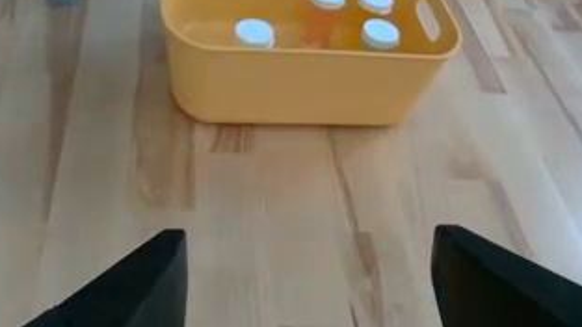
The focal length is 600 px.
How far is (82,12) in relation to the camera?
48.5 cm

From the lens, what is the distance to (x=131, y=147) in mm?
397

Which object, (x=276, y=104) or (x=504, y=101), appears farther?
(x=504, y=101)

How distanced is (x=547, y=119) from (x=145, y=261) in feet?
1.538

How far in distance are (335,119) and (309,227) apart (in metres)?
0.088

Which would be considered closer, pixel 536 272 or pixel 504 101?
pixel 536 272

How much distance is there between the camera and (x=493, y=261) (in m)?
0.092

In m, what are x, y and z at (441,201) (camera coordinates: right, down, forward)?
(0.101, 0.026, 0.415)

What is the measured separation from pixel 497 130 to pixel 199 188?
24.0 centimetres

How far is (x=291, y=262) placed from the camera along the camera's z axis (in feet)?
1.181

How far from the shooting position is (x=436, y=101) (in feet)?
1.600

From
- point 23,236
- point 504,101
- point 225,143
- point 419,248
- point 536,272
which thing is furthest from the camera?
point 504,101

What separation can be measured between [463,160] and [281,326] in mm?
196

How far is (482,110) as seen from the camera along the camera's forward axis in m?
0.489

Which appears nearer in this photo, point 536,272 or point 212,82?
point 536,272

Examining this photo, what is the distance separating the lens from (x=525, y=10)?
61.0 cm

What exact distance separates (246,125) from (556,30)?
0.348 m

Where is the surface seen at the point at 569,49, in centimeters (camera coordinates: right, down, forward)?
(26.1, -10.7, 57.6)

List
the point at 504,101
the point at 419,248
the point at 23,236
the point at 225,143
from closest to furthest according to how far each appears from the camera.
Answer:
the point at 23,236, the point at 419,248, the point at 225,143, the point at 504,101

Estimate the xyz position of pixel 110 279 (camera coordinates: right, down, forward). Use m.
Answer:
(-0.025, 0.016, 0.082)

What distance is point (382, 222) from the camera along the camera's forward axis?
394 mm

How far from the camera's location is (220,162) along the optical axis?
0.403m

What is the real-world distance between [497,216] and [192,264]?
208 mm
